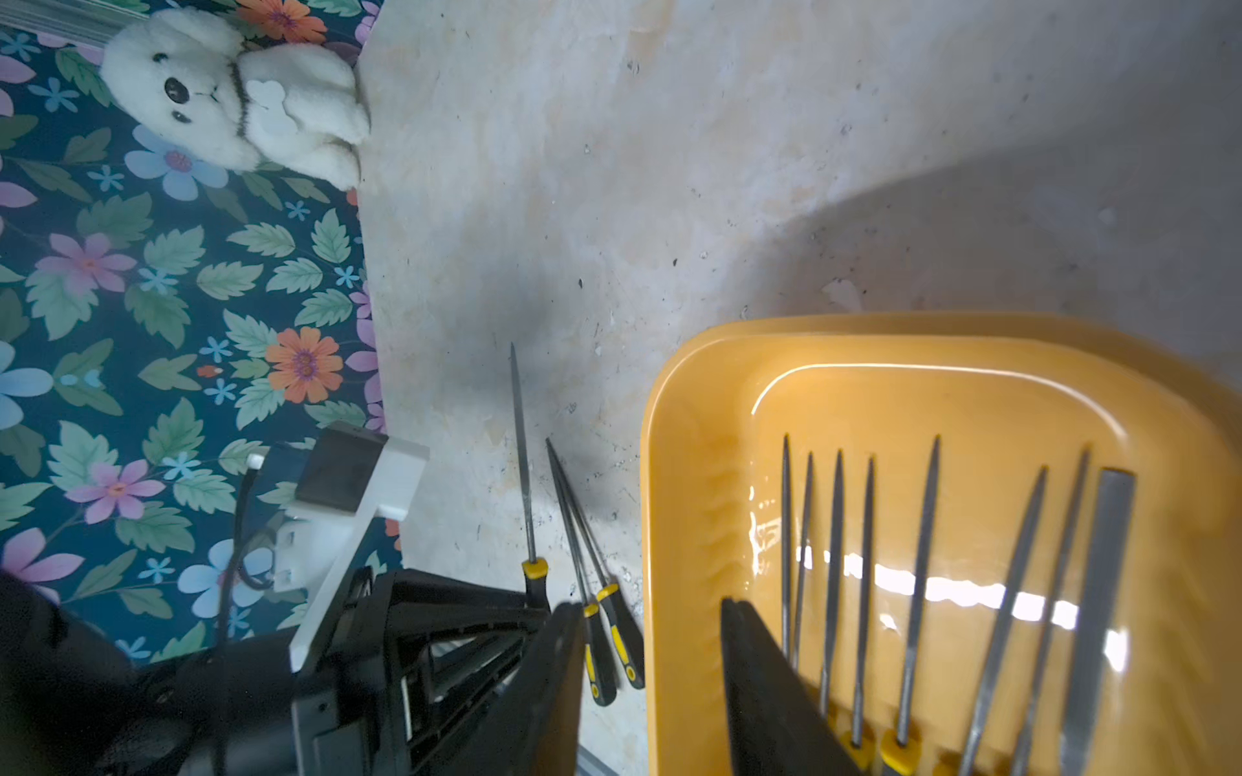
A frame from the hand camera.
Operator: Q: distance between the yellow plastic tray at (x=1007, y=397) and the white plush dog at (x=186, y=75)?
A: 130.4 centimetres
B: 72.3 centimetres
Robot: B
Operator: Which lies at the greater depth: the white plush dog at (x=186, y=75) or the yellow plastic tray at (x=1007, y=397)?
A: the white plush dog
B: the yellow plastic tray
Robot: A
